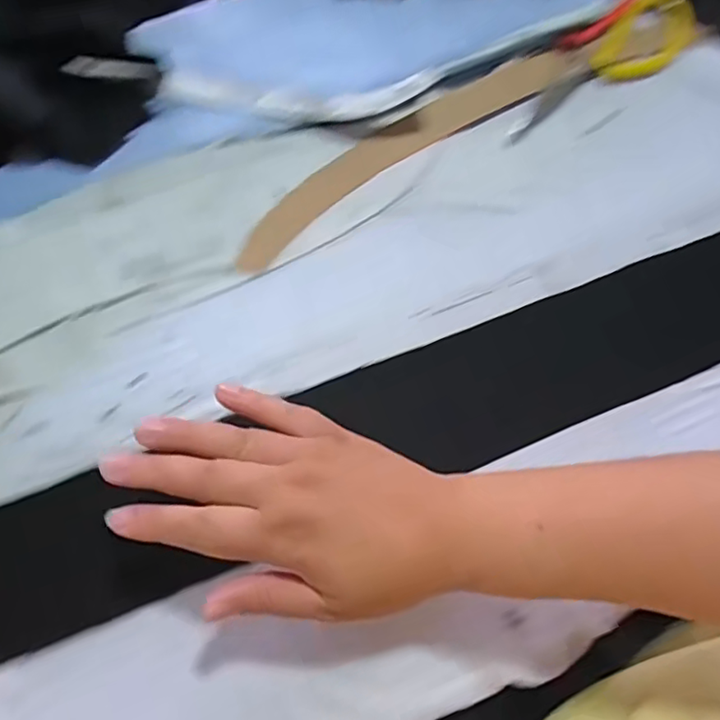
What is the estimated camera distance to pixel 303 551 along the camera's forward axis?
0.854 feet

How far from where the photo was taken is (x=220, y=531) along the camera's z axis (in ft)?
0.86

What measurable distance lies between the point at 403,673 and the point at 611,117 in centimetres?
38.4

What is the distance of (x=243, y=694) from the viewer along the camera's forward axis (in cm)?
30.0

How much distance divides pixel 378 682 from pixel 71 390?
231 millimetres

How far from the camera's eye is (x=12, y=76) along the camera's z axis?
1.160ft

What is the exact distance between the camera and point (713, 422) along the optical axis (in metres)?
0.34

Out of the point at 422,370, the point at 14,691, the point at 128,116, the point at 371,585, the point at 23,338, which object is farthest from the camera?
the point at 422,370

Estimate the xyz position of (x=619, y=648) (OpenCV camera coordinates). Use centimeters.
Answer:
(14.9, 16.6, 34.6)

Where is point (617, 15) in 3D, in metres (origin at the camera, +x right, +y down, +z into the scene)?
(0.191, -0.256, 0.448)

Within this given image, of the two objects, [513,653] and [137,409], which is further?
[137,409]

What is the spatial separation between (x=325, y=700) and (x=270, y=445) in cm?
13.1

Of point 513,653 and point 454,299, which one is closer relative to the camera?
point 513,653

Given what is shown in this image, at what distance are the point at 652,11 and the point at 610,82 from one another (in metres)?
0.07

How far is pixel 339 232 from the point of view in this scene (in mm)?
395

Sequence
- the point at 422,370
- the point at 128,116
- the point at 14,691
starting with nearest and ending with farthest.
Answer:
1. the point at 14,691
2. the point at 128,116
3. the point at 422,370

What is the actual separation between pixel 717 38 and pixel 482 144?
0.694 feet

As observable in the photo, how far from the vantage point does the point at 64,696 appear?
297 millimetres

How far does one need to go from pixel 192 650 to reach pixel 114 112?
32.4cm

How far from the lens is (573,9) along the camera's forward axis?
0.43m

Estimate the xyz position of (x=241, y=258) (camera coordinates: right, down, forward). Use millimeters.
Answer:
(-75, -64, 380)

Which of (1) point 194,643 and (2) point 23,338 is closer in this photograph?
(1) point 194,643

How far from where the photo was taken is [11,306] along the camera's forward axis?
34.9 centimetres
